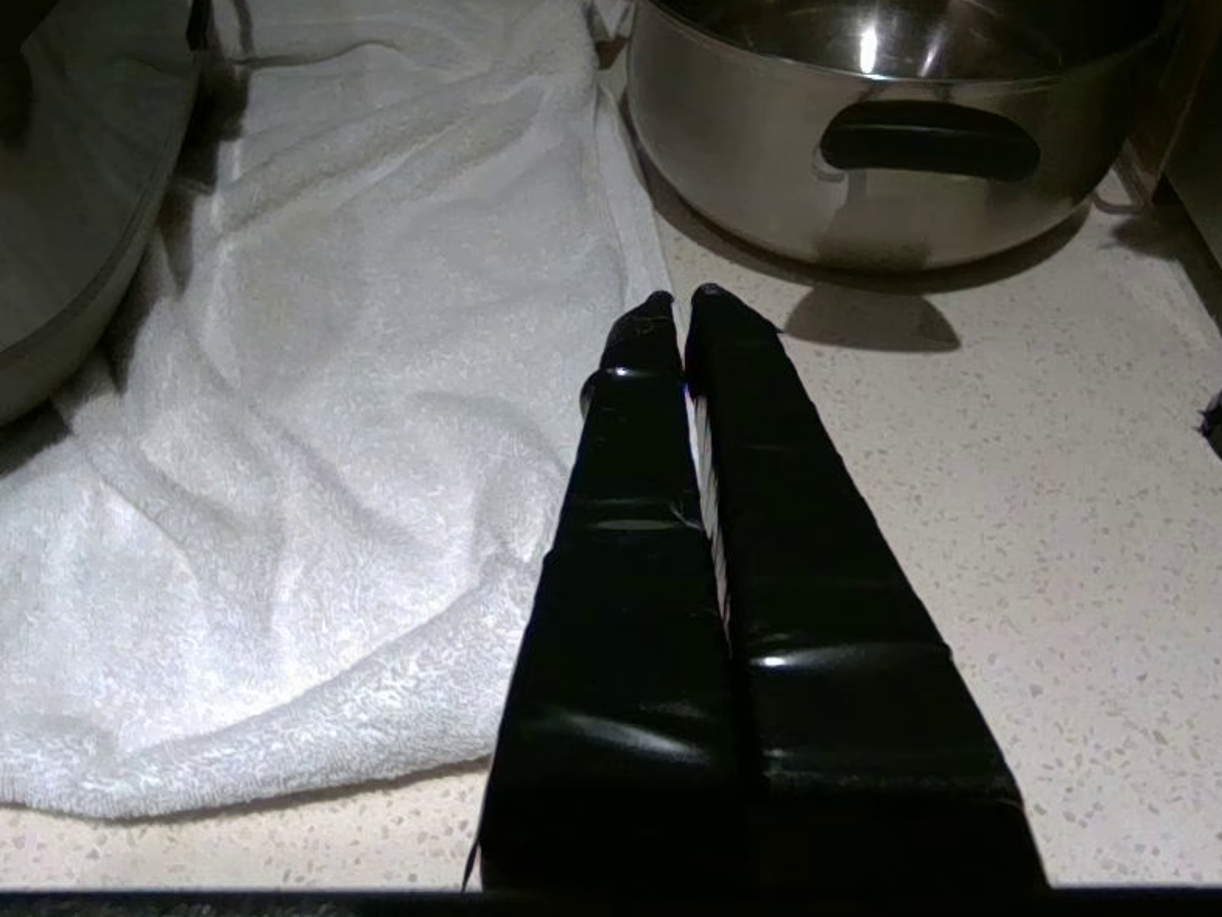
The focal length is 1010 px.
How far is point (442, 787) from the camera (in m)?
0.296
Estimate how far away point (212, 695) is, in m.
0.311
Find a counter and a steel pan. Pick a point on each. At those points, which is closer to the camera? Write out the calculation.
Counter: at (1093, 553), depth ~ 35.1 cm
Steel pan: at (897, 36), depth ~ 54.6 cm
Compare the depths: 35.1 < 54.6
Closer to the camera: counter
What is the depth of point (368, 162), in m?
0.513
